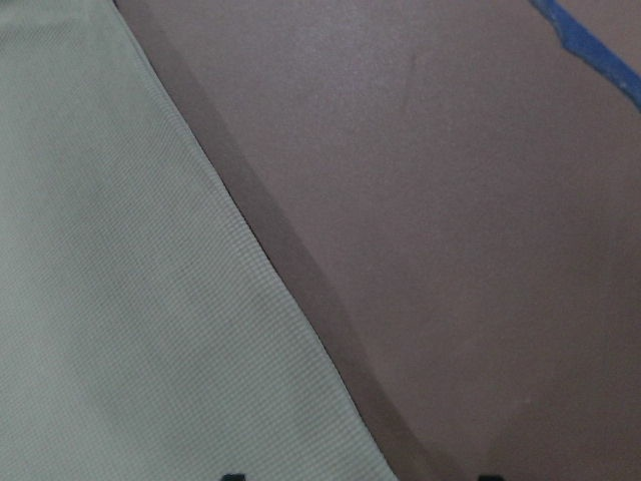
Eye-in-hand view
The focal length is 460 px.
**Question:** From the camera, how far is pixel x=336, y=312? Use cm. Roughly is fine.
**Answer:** 17 cm or so.

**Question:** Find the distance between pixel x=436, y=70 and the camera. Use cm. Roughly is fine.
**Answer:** 17 cm, roughly.

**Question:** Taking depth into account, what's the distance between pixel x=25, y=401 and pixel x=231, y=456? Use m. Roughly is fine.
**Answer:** Around 0.10 m.

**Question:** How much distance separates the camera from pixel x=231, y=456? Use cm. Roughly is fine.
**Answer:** Approximately 17 cm.

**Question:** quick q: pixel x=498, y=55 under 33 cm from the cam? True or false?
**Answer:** true

